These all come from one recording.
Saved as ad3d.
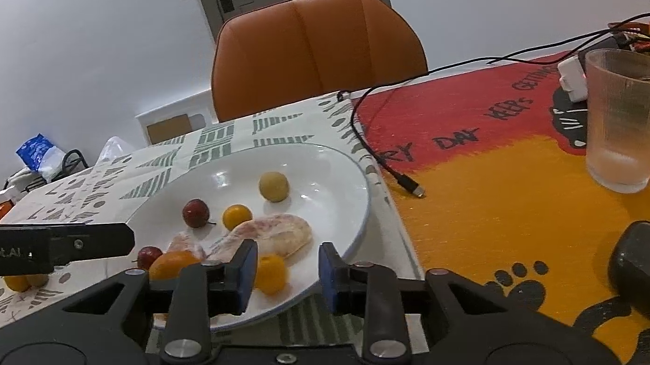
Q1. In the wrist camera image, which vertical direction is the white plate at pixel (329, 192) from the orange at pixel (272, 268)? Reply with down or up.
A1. up

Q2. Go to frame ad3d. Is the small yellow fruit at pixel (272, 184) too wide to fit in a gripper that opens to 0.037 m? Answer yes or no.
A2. no

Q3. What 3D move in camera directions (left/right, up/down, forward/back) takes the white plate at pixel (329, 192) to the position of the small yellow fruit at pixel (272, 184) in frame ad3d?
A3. 0.046 m left, 0.005 m up, 0.028 m forward

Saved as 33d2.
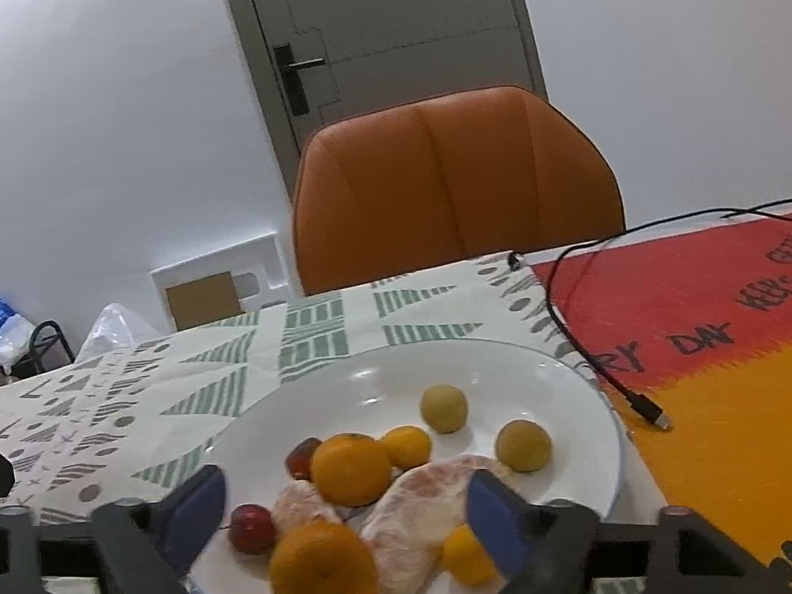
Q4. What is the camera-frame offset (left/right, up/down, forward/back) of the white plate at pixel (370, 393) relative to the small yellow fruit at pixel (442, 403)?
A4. 0.038 m left, 0.003 m up, 0.035 m forward

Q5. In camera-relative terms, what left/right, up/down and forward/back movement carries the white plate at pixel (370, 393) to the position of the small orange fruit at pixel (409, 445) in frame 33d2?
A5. 0.017 m right, 0.022 m down, 0.056 m back

